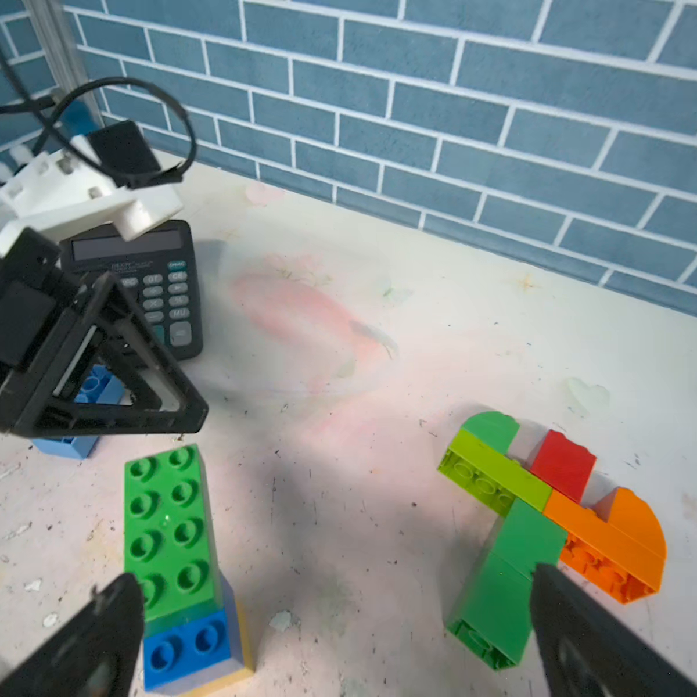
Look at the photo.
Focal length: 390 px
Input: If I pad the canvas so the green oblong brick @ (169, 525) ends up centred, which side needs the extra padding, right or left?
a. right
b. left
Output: b.
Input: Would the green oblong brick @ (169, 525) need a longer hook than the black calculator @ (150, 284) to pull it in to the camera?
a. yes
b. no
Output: b.
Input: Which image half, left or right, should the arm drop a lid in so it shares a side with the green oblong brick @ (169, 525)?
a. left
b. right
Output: a.
